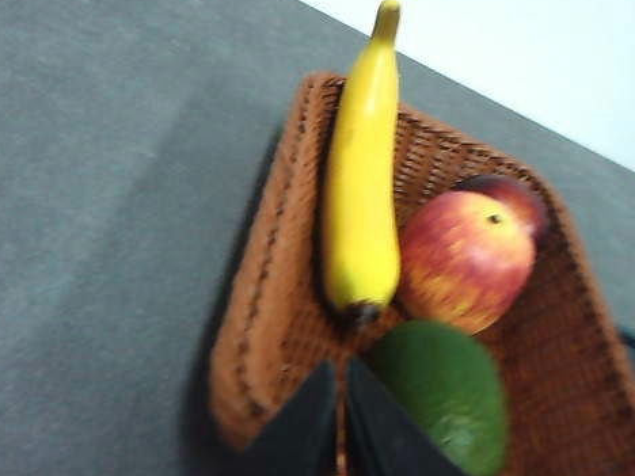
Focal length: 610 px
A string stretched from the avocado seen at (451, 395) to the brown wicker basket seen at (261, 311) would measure eight centimetres.
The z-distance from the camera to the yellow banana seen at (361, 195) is thirty-two centimetres.
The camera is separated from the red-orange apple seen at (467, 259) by thirty centimetres.
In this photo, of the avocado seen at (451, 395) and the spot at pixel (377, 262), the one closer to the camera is the avocado seen at (451, 395).
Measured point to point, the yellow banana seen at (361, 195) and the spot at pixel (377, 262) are five centimetres apart.
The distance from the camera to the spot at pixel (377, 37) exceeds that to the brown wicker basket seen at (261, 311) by fifteen centimetres.
